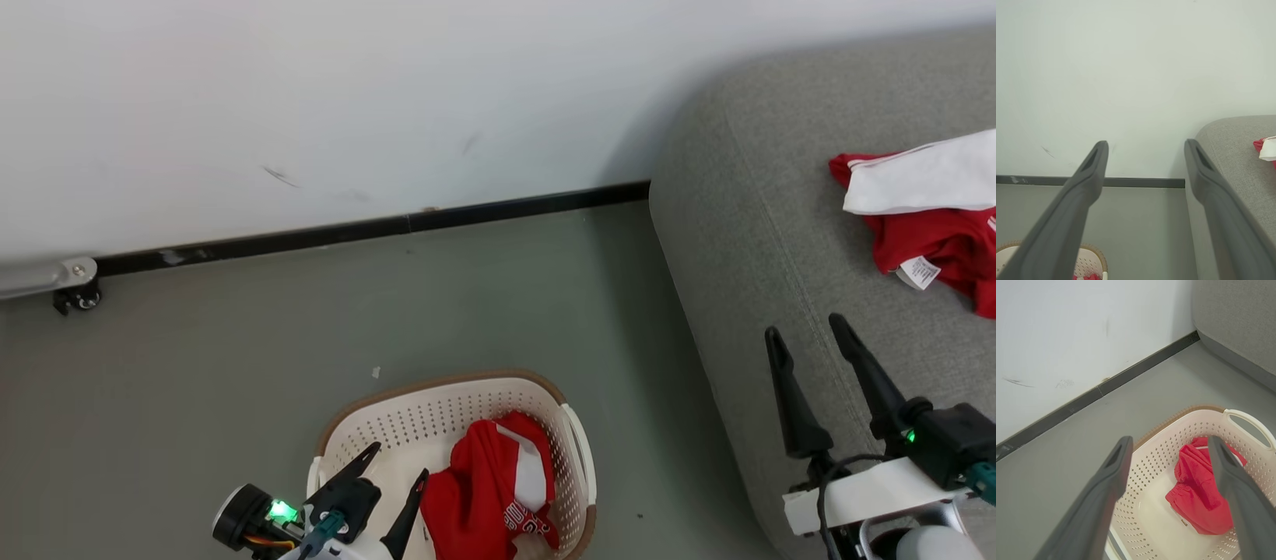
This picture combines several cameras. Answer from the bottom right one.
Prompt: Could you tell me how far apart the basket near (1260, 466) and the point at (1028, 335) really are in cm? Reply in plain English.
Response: Straight-line distance, the basket near (1260, 466) to the point at (1028, 335): 55.6 centimeters.

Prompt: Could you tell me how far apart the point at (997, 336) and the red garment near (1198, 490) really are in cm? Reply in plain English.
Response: Straight-line distance, the point at (997, 336) to the red garment near (1198, 490): 50.8 centimeters.

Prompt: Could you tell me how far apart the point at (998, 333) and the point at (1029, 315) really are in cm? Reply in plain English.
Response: Straight-line distance, the point at (998, 333) to the point at (1029, 315): 7.2 centimeters.

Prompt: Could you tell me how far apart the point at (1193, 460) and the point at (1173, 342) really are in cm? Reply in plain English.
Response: Straight-line distance, the point at (1193, 460) to the point at (1173, 342): 47.0 centimeters.

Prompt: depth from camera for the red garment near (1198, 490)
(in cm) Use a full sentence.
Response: From the viewpoint of this photo, the red garment near (1198, 490) is 35.1 centimeters away.

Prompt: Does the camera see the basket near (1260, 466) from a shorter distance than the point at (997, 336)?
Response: Yes.

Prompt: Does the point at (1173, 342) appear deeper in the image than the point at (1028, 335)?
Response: Yes.

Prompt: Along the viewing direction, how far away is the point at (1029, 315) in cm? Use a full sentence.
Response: The photo places the point at (1029, 315) at a depth of 43.0 centimeters.

